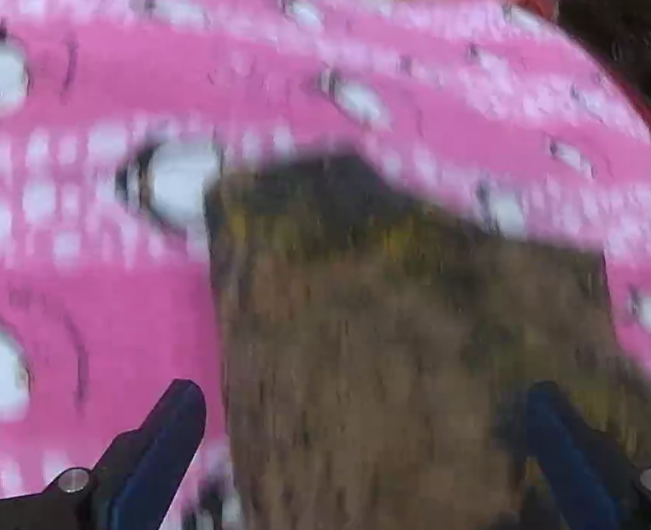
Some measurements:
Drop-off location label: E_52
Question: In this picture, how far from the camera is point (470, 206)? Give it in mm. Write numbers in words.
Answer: Two hundred thirty-five millimetres

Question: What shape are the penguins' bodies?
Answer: Roughly oval.

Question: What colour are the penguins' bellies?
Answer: The penguins' bellies are white.

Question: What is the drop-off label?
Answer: The drop-off label is E_52.

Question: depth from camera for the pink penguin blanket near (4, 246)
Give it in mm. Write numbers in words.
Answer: One hundred fifty-one millimetres

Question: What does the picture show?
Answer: A blurry view between two dark gripper fingers shows a rough brown and dark patterned item lying on pink fabric printed with penguins.

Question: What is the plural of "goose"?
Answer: Geese.

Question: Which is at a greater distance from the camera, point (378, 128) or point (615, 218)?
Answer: Point (615, 218)

